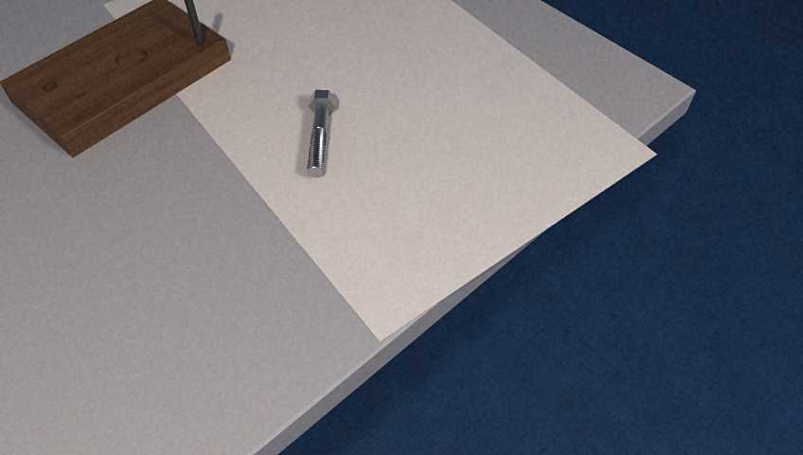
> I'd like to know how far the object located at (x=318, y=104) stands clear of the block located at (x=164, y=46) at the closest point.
Approx. 9.5 cm.
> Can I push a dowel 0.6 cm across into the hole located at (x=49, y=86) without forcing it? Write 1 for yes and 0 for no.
1
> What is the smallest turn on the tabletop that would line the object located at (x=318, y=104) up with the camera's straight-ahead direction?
Approx. 0 degrees.
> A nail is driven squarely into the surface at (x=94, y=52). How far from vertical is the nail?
Approx. 0 degrees.
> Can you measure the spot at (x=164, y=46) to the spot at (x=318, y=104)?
Approx. 14.6 cm.
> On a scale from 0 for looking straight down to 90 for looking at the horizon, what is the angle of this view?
Approx. 37 degrees.
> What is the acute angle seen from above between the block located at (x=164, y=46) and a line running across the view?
Approx. 48 degrees.
